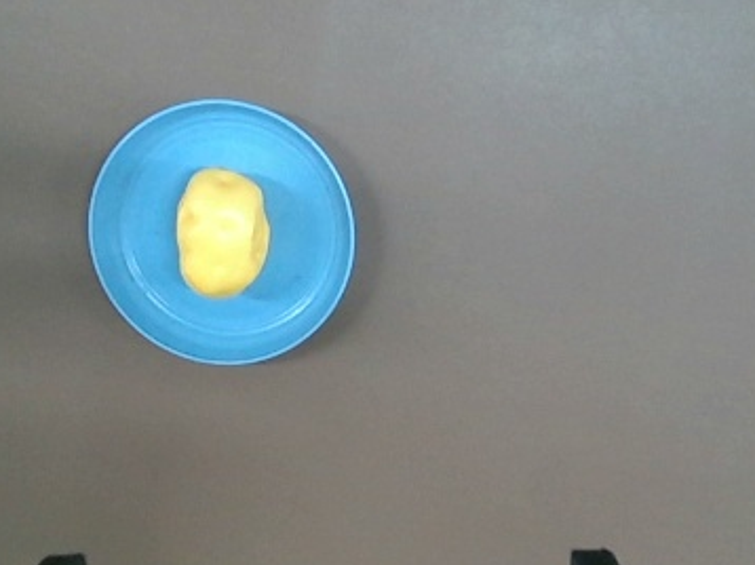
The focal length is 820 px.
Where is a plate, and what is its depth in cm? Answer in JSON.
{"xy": [241, 138], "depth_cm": 60.4}
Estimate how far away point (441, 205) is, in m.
0.615
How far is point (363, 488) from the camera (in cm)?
66.9
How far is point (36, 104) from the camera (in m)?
0.614
